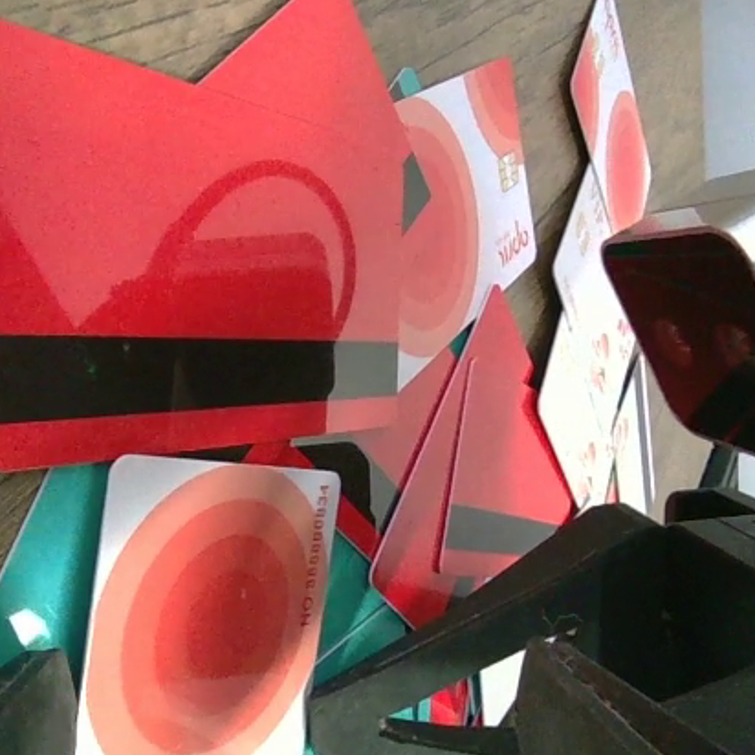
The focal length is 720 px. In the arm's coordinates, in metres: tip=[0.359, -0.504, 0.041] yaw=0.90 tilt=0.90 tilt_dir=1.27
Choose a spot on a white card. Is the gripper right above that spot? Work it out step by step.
White card: pixel (213, 559)
Spot straight below the gripper: (168, 636)
Gap right in the image ≈ 0.010 m
Gap up in the image ≈ 0.010 m
Image right, in the arm's axes = (cos(yaw), sin(yaw)) = (cos(0.90), sin(0.90)) = (0.622, 0.783)
Image up, in the arm's axes = (-sin(yaw), cos(yaw)) = (-0.783, 0.622)
Move = gap right × image right + gap up × image up = 0.010 × (0.622, 0.783) + 0.010 × (-0.783, 0.622) = (-0.002, 0.014) m
Goal = tip + move = (0.359, -0.504) + (-0.002, 0.014) = (0.357, -0.490) m
Distance to move = √((-0.002)² + 0.014²) = 0.014 m
Lined up (within 0.02 m)? 0.014 < 0.02, so yes
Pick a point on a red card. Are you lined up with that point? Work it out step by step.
Red card: pixel (147, 288)
Spot straight below the gripper: (168, 636)
Gap right in the image ≈ -0.002 m
Gap up in the image ≈ 0.054 m
Image right, in the arm's axes = (cos(yaw), sin(yaw)) = (cos(0.90), sin(0.90)) = (0.622, 0.783)
Image up, in the arm's axes = (-sin(yaw), cos(yaw)) = (-0.783, 0.622)
Move = gap right × image right + gap up × image up = -0.002 × (0.622, 0.783) + 0.054 × (-0.783, 0.622) = (-0.044, 0.032) m
Goal = tip + move = (0.359, -0.504) + (-0.044, 0.032) = (0.315, -0.472) m
Distance to move = √((-0.044)² + 0.032²) = 0.054 m
Lined up (within 0.02 m)? 0.054 ≥ 0.02, so no
